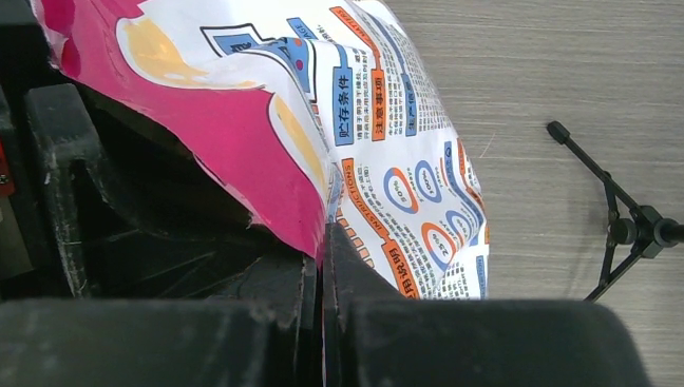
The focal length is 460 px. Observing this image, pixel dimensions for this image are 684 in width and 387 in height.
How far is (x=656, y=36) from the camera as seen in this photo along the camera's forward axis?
446mm

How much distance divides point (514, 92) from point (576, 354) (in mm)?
445

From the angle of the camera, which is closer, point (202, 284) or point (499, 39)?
point (202, 284)

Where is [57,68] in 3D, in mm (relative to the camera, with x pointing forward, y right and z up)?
(117, -75, 33)

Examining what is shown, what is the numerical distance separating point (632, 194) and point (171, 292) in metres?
0.443

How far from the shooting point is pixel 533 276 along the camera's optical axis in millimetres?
434

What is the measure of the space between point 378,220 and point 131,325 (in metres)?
0.136

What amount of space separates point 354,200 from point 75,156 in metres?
0.091

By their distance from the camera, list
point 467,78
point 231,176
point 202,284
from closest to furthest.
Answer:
point 231,176, point 202,284, point 467,78

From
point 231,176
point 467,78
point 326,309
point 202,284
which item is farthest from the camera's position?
point 467,78

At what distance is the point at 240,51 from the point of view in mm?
151

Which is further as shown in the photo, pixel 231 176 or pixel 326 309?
pixel 231 176

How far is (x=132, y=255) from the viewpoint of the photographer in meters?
0.133

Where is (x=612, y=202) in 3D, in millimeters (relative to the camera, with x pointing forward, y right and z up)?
(414, 243, -8)

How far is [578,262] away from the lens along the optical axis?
1.430ft

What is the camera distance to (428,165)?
200 mm

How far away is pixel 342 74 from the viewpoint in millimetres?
174

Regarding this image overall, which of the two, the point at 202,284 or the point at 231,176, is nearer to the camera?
the point at 231,176

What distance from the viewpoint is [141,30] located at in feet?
0.455

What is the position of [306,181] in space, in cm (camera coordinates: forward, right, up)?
(11.6, -0.9, 0.3)

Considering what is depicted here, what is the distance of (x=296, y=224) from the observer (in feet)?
0.341

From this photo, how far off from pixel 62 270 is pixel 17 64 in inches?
2.15

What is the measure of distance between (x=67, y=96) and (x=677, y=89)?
52.6 centimetres
